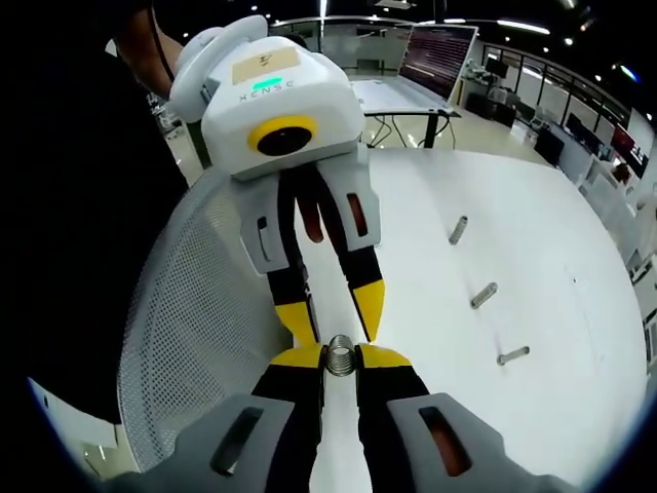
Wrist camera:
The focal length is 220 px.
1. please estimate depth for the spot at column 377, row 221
12.8 centimeters
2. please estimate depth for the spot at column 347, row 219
12.6 centimeters
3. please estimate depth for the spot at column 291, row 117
6.3 centimeters
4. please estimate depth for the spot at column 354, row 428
18.4 centimeters
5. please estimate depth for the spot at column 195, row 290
20.5 centimeters
